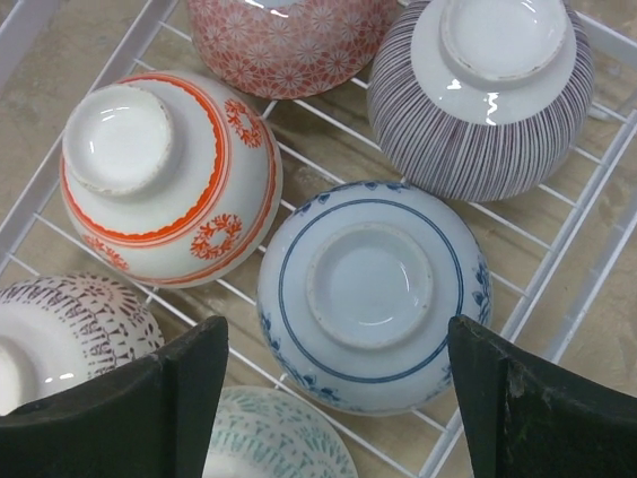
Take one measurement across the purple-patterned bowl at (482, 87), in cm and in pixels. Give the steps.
Physical span ≈ 10.2 cm
Opposite edges: (368, 100), (591, 100)
Span in the image = 591 − 368 = 223 px
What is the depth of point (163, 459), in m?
0.10
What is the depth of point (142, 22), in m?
0.25
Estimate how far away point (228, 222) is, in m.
0.21
